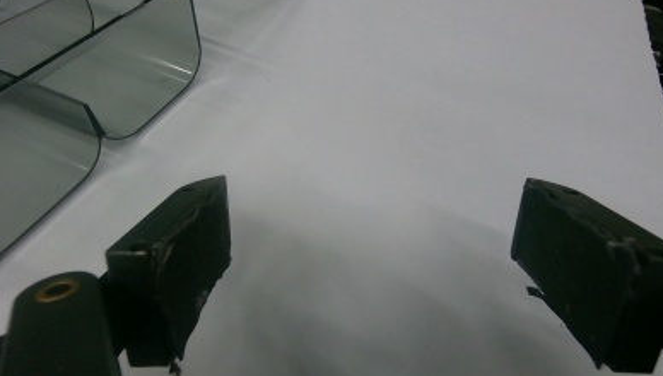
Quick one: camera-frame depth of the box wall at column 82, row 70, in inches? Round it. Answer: The camera is separated from the box wall at column 82, row 70 by 5 inches.
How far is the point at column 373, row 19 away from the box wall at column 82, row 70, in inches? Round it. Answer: Between the point at column 373, row 19 and the box wall at column 82, row 70, the distance is 6 inches.
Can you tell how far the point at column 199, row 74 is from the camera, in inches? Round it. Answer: The point at column 199, row 74 is at a depth of 7 inches.
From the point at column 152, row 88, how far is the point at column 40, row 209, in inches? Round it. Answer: Measured point to point, the point at column 152, row 88 and the point at column 40, row 209 are 2 inches apart.
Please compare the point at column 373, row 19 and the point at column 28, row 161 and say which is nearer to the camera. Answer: The point at column 373, row 19 and the point at column 28, row 161 differ in depth, and the closer of them is the point at column 28, row 161.
